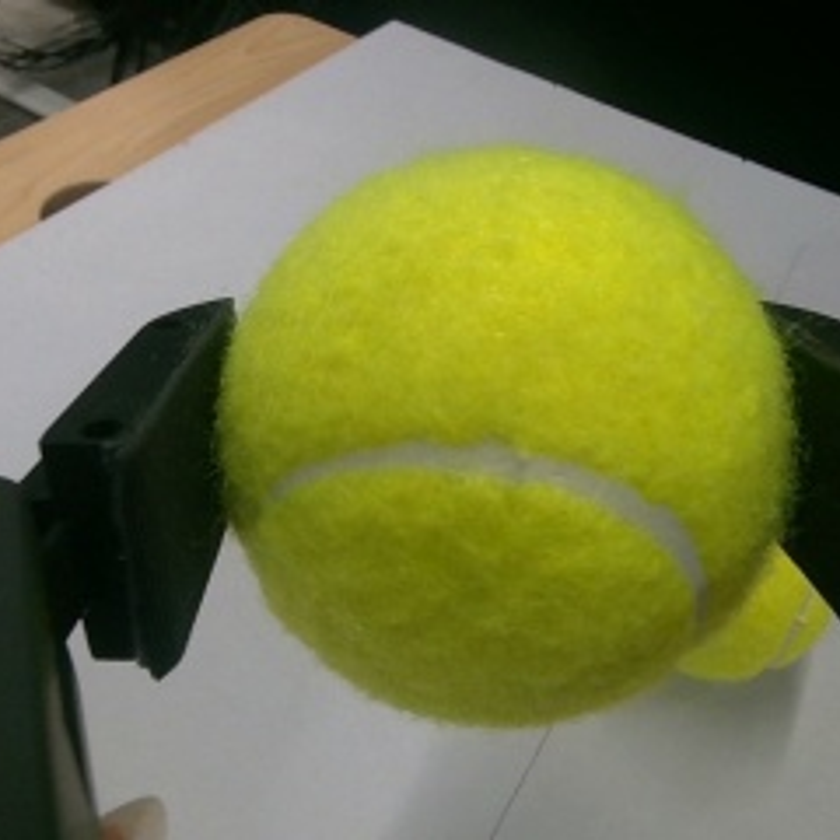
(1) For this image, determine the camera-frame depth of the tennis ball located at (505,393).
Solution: 72 mm
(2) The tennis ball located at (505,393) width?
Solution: 64 mm
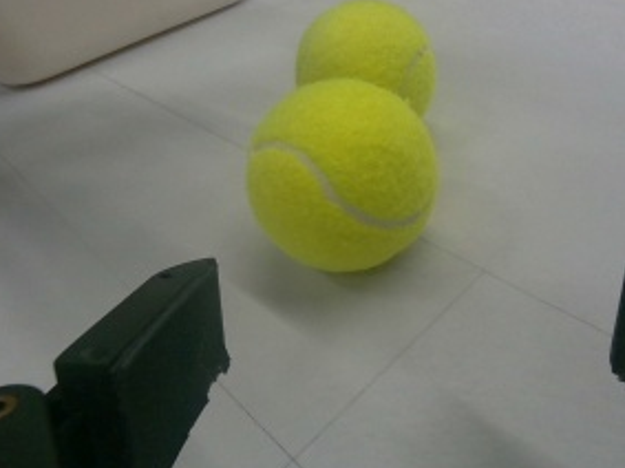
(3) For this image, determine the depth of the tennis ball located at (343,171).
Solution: 140 mm
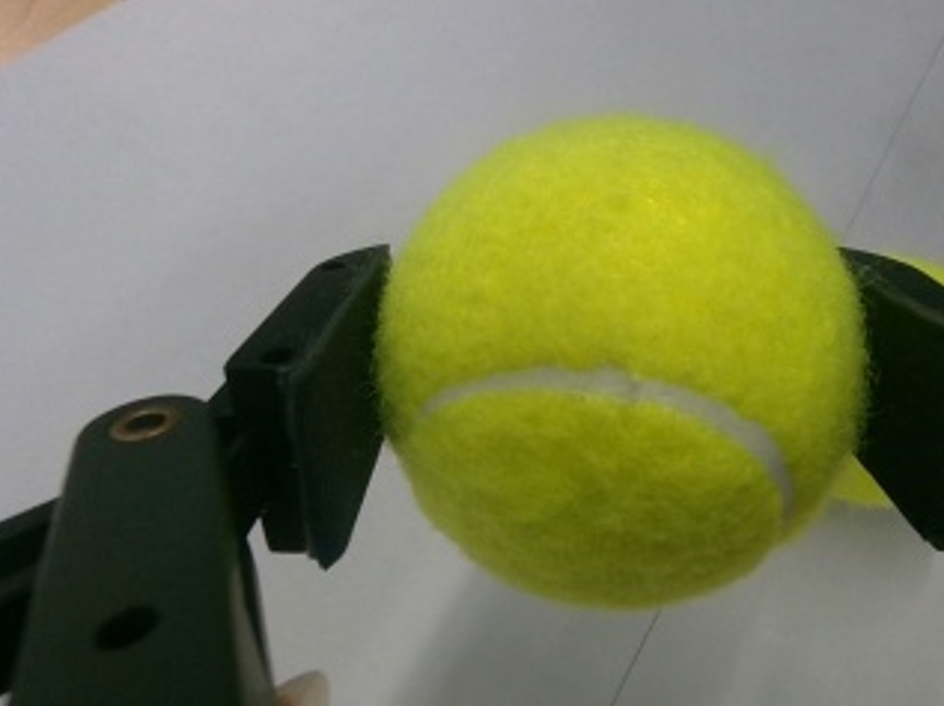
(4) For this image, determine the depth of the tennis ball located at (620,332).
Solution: 71 mm
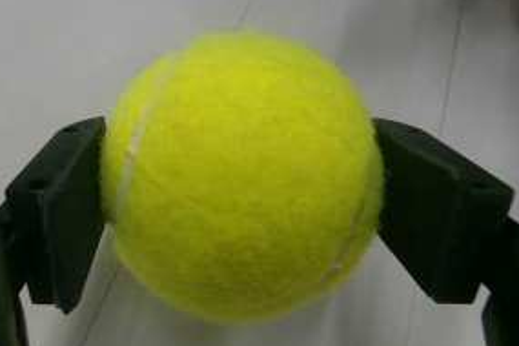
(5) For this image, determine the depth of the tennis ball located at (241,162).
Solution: 73 mm
